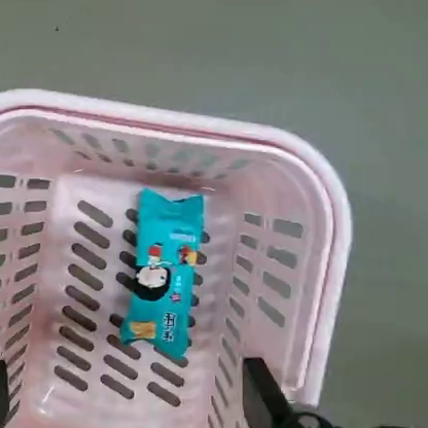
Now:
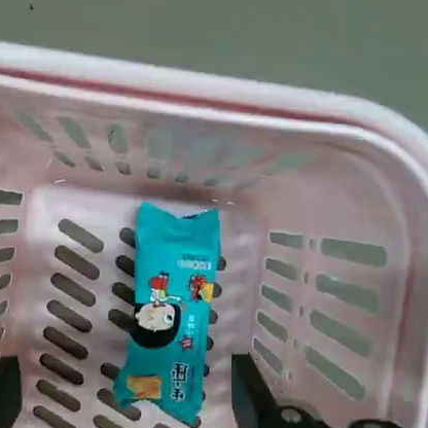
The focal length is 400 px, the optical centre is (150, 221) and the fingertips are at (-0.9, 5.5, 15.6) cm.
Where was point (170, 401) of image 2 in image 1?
[161, 341]
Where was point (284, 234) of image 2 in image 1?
[251, 214]
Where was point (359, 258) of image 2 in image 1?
[290, 233]
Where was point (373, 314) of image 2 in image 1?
[294, 270]
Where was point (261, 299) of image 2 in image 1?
[235, 266]
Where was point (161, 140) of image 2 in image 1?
[153, 149]
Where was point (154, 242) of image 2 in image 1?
[152, 219]
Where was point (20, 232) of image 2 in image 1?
[48, 210]
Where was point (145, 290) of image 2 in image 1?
[144, 256]
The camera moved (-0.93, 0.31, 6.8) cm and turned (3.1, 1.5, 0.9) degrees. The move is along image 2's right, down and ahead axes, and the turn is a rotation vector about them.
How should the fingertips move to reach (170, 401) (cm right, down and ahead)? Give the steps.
In image 1: (161, 341)
Lens distortion: small
With the camera's turn undone = (161, 341) rotated by (-3.1, -1.5, -0.9) degrees = (153, 365)
Shift in y = 365 − 401 = -36 px
Pixels from centre = 365 − 221 = 144 px
Depth = (focal length × move down − pixels from centre × move ahead) ÷ shift = (400 × 0.31 − 144 × 6.8) ÷ (-36) = (124 − 979.2) ÷ (-36) = -855.2 ÷ (-36) = 23.8 cm
Right of the camera = (x − centre x) × depth ÷ focal length = (170 − 150) × 23.8 ÷ 400 = 1.2 cm
Down from the camera = (y − centre y) × depth ÷ focal length = (401 − 221) × 23.8 ÷ 400 = 10.7 cm
From the fingertips = (right, down, depth) − fingertips = (1.2, 10.7, 23.8) − (-0.9, 5.5, 15.6) = (2.1, 5.2, 8.2) cm
If I closed now, would that point be between the fingertips? no
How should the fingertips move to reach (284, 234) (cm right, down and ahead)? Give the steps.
In image 1: (251, 214)
Lens distortion: small
With the camera's turn undone = (251, 214) rotated by (-3.1, -1.5, -0.9) degrees = (240, 234)
Shift in x = 240 − 284 = -44 px
Pixels from centre = 240 − 150 = 90 px
Depth = (focal length × move right − pixels from centre × move ahead) ÷ shift = (400 × (-0.93) − 90 × 6.8) ÷ (-44) = (-372 − 612) ÷ (-44) = -984 ÷ (-44) = 22.4 cm
Right of the camera = (x − centre x) × depth ÷ focal length = (284 − 150) × 22.4 ÷ 400 = 7.5 cm
Down from the camera = (y − centre y) × depth ÷ focal length = (234 − 221) × 22.4 ÷ 400 = 0.7 cm
From the fingertips = (right, down, depth) − fingertips = (7.5, 0.7, 22.4) − (-0.9, 5.5, 15.6) = (8.4, -4.8, 6.8) cm
If I closed now, would that point be between the fingertips? no
